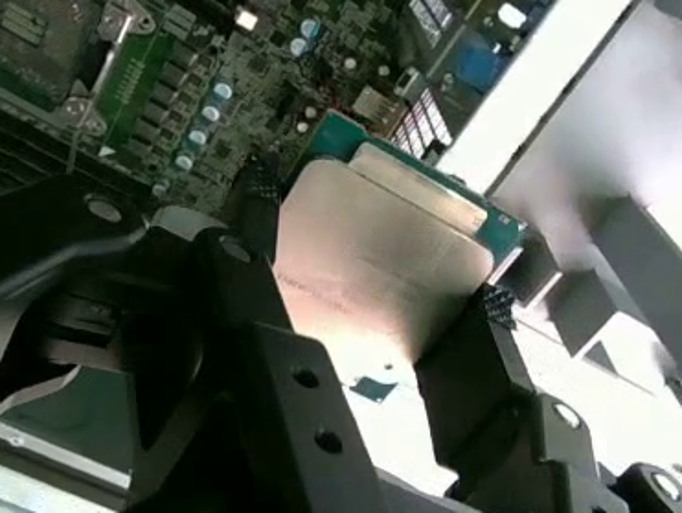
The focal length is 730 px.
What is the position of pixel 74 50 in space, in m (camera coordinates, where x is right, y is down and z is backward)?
(-0.122, -0.094, -0.336)

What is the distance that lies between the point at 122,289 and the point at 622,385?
0.426 metres

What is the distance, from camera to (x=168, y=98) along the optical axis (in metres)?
0.344

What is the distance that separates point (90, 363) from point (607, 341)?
1.289 ft

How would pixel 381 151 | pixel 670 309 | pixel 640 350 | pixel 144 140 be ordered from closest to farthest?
pixel 381 151 → pixel 670 309 → pixel 144 140 → pixel 640 350

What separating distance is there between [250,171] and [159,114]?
0.722 ft

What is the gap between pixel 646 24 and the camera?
35.6 centimetres

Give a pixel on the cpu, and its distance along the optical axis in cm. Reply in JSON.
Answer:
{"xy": [390, 250], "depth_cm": 14.4}

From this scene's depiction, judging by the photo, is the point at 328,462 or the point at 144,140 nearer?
the point at 328,462

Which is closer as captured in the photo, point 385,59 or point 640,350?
point 385,59

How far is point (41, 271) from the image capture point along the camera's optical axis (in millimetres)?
88

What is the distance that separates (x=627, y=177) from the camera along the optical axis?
1.284 feet

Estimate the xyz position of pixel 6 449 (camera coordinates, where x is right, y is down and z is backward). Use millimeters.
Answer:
(-123, 71, -257)

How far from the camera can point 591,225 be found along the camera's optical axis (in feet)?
1.325

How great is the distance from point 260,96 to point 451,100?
0.130m

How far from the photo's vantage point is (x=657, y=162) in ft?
1.273

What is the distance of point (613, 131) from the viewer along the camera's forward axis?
380 millimetres

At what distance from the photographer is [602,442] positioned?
1.599ft
